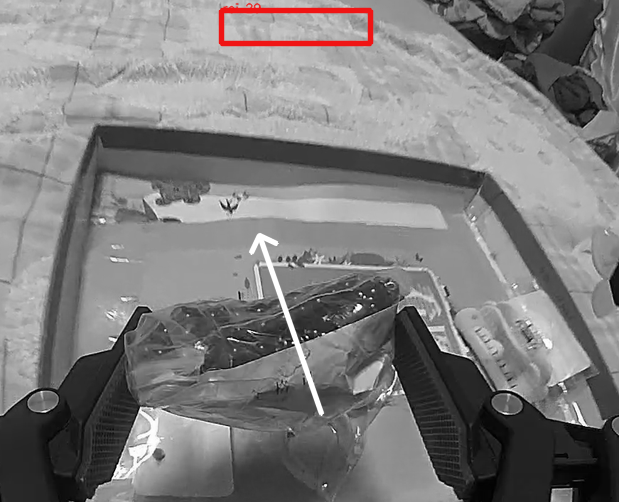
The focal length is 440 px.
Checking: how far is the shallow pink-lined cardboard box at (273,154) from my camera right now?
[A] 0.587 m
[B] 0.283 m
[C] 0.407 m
B
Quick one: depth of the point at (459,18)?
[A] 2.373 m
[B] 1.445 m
B
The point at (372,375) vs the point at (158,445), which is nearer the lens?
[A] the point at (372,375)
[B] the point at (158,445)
A
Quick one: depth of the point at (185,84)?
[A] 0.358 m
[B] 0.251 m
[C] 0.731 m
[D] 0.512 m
A
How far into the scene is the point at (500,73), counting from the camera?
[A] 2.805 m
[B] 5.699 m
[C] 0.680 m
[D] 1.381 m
C
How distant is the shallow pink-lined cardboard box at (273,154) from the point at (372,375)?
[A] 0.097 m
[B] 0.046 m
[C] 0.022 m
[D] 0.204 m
D
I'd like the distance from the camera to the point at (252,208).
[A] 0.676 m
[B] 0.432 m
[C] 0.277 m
C
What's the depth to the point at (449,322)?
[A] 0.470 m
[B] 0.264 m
B
